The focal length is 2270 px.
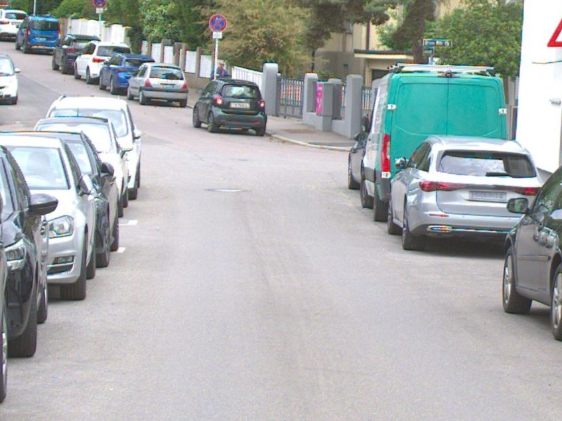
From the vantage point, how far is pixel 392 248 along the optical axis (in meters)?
29.6

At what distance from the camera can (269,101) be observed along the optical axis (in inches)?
2566

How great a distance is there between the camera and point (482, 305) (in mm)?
21407

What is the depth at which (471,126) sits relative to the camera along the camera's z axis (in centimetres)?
3435

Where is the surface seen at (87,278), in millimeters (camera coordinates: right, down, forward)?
(-1693, 590, 19902)

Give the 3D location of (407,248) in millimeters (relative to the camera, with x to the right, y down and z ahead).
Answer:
(1643, 489, 29569)

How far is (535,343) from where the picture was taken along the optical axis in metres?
17.9

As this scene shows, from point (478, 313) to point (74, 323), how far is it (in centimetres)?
390

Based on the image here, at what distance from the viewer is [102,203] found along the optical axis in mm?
20995

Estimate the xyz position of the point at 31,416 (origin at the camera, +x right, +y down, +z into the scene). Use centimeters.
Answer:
(-138, 113, 1263)

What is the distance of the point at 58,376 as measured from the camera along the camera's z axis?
48.1 ft

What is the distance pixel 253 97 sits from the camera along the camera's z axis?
65106 millimetres

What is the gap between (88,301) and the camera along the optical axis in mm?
20430
